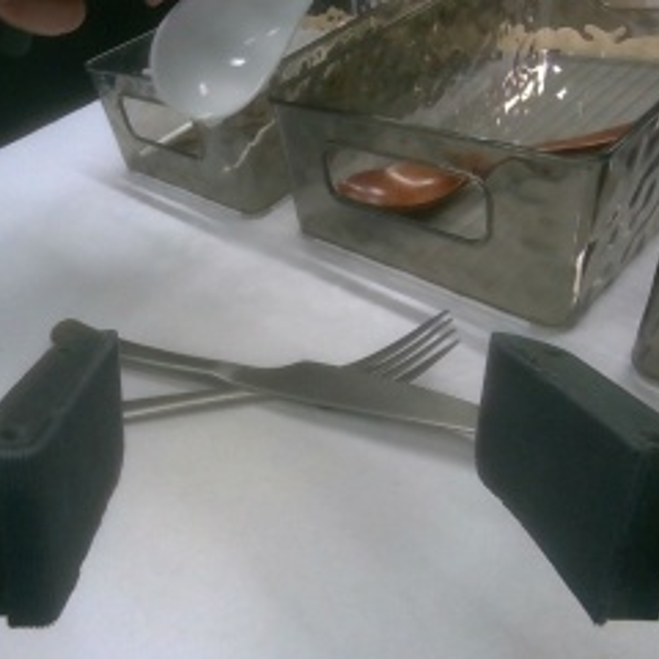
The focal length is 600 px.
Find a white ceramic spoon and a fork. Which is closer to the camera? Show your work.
White ceramic spoon: pixel (221, 37), depth ≈ 22.0 cm
Fork: pixel (402, 361), depth ≈ 24.2 cm
Compare the depths: 22.0 < 24.2
Answer: white ceramic spoon
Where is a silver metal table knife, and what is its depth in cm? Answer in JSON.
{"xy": [314, 383], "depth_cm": 23.1}
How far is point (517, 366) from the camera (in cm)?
9.1
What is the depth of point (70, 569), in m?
0.07
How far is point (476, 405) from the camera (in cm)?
21.6
